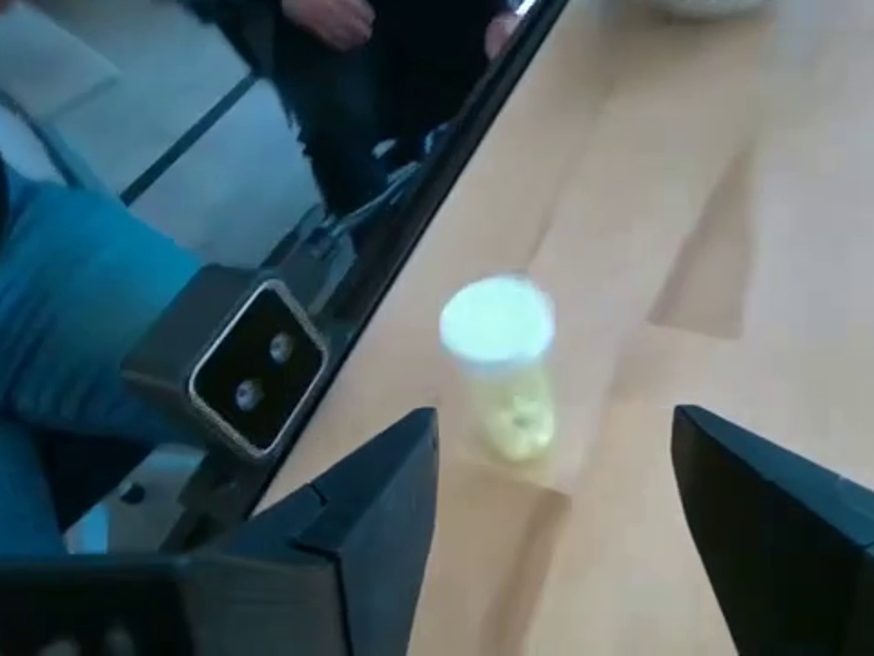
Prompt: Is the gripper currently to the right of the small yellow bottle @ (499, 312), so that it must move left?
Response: yes

